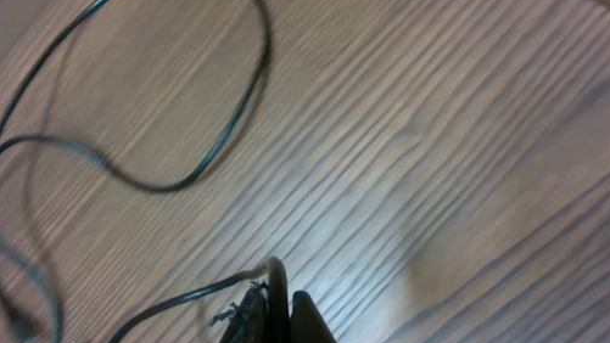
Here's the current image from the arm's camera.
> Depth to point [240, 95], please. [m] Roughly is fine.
0.27m.
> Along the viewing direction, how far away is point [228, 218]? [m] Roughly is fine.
0.26m.
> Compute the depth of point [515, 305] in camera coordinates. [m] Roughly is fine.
0.21m.
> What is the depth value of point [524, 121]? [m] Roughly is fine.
0.22m.
